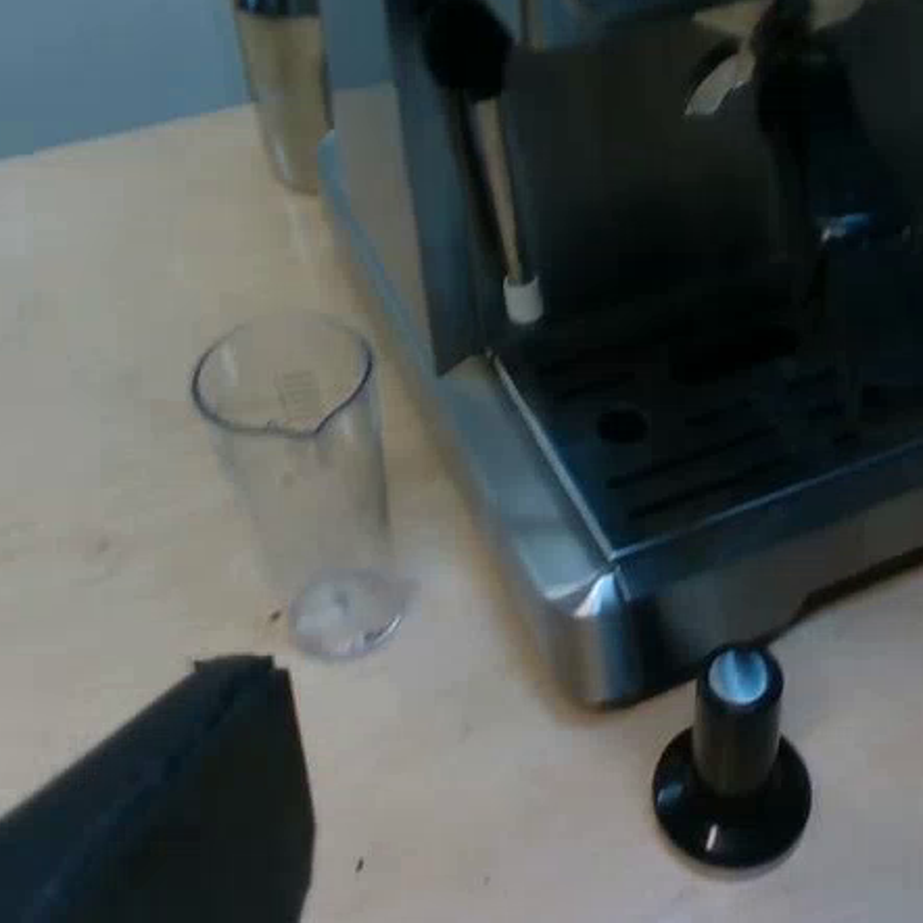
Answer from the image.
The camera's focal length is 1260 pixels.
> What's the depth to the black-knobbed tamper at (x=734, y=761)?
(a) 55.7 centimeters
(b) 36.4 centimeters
b
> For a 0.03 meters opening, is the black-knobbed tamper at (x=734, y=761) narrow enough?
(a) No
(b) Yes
a
